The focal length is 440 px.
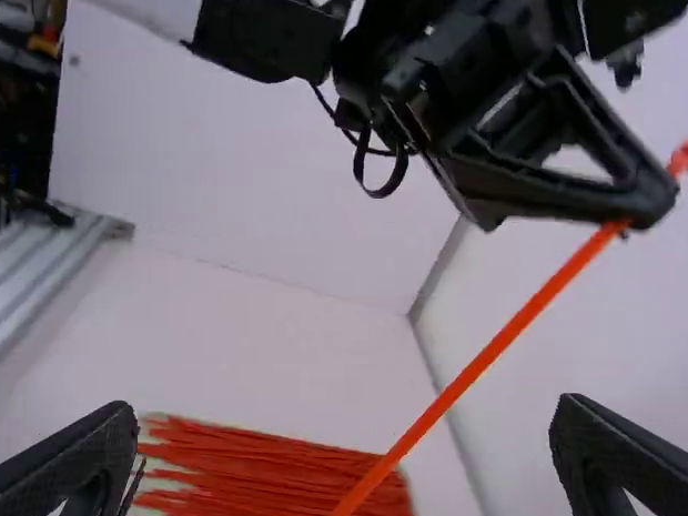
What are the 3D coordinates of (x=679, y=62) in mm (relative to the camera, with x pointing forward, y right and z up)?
(572, 442, 257)

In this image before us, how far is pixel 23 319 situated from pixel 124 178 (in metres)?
0.33

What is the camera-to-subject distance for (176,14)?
0.737 ft

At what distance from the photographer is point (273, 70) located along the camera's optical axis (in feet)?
0.77

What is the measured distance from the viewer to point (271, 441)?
0.57 meters

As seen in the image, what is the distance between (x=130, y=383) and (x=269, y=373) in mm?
202

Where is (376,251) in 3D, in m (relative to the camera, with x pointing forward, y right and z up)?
(0.931, 0.070, 0.014)

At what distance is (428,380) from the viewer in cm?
83.9

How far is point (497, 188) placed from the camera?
17.8cm

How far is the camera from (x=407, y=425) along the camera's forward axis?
70.7 cm

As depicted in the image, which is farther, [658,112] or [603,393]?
[658,112]

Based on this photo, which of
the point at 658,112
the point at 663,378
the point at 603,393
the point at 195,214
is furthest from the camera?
the point at 195,214

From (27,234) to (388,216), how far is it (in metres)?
0.64

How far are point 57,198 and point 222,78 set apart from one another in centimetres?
38.2

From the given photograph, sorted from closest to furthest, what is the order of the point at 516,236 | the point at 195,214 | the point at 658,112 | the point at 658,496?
the point at 658,496 → the point at 658,112 → the point at 516,236 → the point at 195,214

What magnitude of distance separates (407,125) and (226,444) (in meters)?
0.49

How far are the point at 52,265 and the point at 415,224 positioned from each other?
650 millimetres

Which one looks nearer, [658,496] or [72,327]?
[658,496]

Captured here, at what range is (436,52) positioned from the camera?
172mm

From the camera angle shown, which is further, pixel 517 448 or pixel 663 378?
pixel 517 448

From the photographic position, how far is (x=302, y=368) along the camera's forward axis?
0.73m

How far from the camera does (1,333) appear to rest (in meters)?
0.52

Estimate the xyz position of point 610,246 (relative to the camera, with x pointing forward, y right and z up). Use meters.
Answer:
(0.581, 0.359, 0.015)
